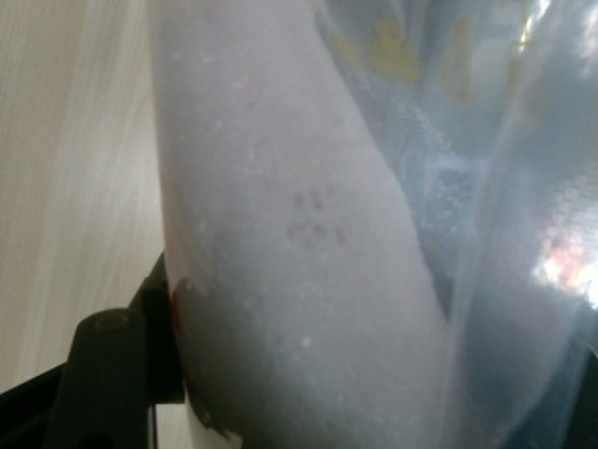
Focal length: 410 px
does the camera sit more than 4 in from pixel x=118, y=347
No

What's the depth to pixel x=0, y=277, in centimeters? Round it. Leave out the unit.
16

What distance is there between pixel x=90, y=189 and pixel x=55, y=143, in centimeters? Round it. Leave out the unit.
3

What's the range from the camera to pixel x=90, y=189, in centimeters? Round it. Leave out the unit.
21

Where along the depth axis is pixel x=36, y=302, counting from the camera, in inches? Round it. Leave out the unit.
7

